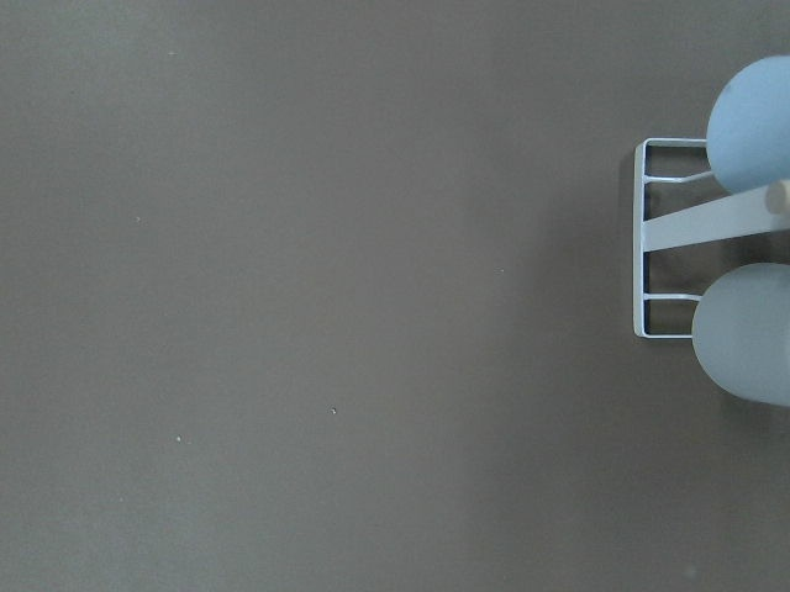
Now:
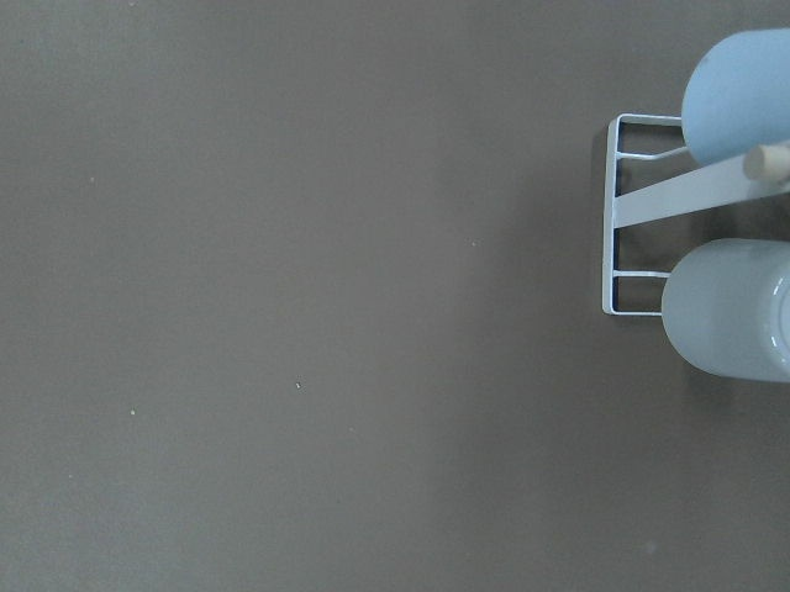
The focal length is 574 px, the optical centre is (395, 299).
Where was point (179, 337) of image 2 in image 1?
[221, 366]
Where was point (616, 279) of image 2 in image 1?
[647, 302]
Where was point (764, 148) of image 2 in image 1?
[785, 183]
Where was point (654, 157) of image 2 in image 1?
[683, 179]
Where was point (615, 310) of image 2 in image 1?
[647, 333]
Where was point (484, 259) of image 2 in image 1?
[513, 285]
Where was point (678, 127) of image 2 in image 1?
[704, 151]
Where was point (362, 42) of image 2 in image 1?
[389, 78]
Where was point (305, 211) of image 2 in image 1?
[338, 243]
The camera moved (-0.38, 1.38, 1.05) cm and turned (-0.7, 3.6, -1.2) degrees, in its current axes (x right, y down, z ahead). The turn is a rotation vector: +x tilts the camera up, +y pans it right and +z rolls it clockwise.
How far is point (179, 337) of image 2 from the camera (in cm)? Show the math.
Match in image 1: (221, 366)
Lens distortion: small
Corrected for the turn = (221, 366) rotated by (0.7, -3.6, 1.2) degrees = (180, 356)
Parallax in y = 356 - 337 = 19 px
Pixels from centre = 356 - 299 = 57 px
Depth = (focal length * move down - pixels from centre * move ahead) / parallax = (574 * 1.38 - 57 * 1.05) / 19 = (792.12 - 59.85) / 19 = 732.27 / 19 = 38.5 cm
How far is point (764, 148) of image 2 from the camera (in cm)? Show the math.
Match in image 1: (785, 183)
Lens distortion: small
Corrected for the turn = (785, 183) rotated by (0.7, -3.6, 1.2) degrees = (738, 188)
Parallax in y = 188 - 148 = 40 px
Pixels from centre = 188 - 299 = -111 px
Depth = (focal length * move down - pixels from centre * move ahead) / parallax = (574 * 1.38 - (-111) * 1.05) / 40 = (792.12 - (-116.55)) / 40 = 908.67 / 40 = 22.7 cm
